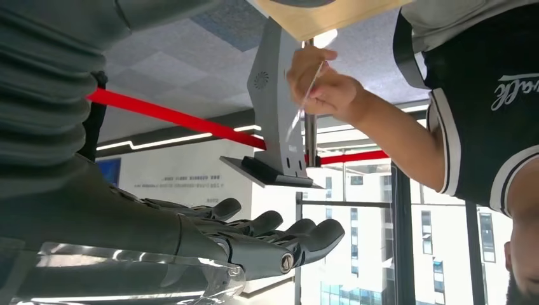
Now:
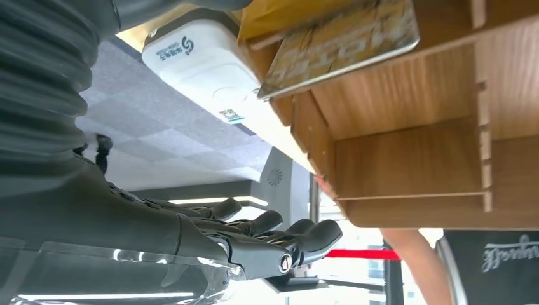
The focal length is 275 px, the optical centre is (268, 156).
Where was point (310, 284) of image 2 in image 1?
[302, 183]
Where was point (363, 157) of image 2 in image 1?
out of view
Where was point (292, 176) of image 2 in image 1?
[279, 77]
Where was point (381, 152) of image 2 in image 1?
out of view
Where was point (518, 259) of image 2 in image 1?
[507, 107]
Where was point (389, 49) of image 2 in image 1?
out of view
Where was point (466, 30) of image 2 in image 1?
out of view
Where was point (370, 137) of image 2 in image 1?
out of view
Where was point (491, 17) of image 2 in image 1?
out of view
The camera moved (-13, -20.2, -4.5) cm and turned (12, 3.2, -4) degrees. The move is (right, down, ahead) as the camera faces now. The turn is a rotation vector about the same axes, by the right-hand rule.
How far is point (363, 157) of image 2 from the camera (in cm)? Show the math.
In image 1: out of view, so can't triangulate
Depth ≈ 20.2 cm
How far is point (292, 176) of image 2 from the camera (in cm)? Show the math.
In image 1: (279, 77)
Lens distortion: small
Corrected for the turn = (279, 77) rotated by (-12, -3.2, 4) degrees = (267, 137)
Disparity in y = 137 - 176 = -39 px
Pixels from centre = 137 - 156 = -19 px
Depth = (focal length × move down - pixels from centre × move ahead) / disparity = (275 × (-20.2) - (-19) × (-4.5)) / (-39) = (-5555 - 85.5) / (-39) = -5640.5 / (-39) = 144.6 cm
